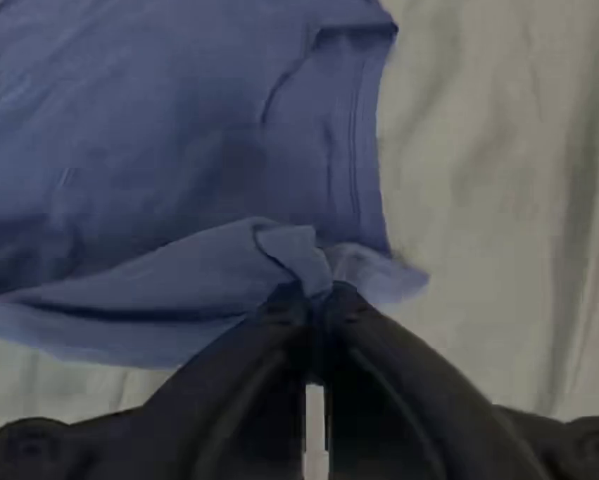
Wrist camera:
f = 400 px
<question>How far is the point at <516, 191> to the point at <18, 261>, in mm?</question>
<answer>321</answer>
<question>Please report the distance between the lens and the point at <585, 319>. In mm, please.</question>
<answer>190</answer>
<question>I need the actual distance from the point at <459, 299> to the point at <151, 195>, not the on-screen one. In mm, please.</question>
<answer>187</answer>
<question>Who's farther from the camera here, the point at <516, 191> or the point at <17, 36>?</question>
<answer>point at <17, 36></answer>
